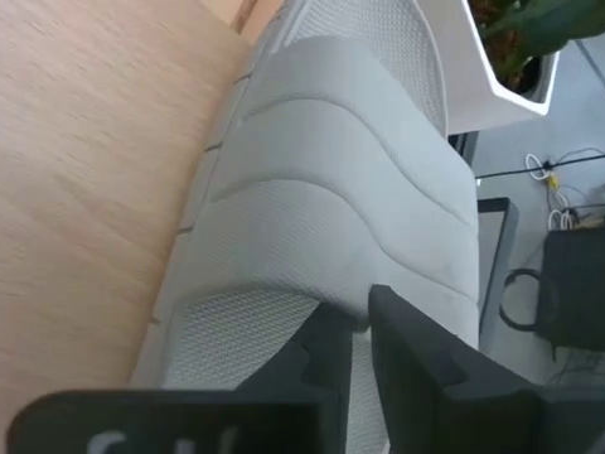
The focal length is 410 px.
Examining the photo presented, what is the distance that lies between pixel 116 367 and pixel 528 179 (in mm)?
2433

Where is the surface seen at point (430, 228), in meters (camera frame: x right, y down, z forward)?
(0.049, 0.001, 0.154)

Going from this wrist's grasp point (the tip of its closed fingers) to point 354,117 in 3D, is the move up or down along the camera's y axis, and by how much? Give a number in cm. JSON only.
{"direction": "up", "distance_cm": 5.5}

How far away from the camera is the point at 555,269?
6.550 feet

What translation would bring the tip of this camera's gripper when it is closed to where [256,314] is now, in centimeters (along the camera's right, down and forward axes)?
(-3.0, 0.8, 1.6)

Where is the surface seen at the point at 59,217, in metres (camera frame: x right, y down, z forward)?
(-0.069, -0.003, 0.119)

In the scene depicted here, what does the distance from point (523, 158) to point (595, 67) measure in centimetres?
137.6

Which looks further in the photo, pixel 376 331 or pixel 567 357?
pixel 567 357

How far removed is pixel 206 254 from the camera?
0.383 ft

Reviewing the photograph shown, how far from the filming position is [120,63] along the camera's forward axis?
128 millimetres

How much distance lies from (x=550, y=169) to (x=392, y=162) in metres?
2.606

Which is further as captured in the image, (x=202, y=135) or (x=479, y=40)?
(x=479, y=40)

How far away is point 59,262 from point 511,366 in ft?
6.850

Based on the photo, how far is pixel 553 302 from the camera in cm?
189.9

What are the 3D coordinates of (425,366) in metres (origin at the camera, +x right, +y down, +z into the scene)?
(0.020, 0.022, 0.064)

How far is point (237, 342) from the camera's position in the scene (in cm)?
12.4

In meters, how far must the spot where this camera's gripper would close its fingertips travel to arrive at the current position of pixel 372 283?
0.010

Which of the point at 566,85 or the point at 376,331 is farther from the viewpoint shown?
the point at 566,85

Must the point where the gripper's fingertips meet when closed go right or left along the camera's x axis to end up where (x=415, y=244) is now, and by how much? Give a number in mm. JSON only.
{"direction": "right", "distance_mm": 25}

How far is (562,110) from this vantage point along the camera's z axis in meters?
2.449

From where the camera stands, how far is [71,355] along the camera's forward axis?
11.8 cm

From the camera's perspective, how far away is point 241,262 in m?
0.109

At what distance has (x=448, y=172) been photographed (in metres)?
0.168

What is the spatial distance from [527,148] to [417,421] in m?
2.483

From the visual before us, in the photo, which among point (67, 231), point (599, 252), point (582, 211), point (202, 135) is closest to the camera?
point (67, 231)

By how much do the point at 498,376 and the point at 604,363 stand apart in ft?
8.640

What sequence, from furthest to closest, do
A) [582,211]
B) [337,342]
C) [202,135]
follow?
[582,211] > [202,135] > [337,342]
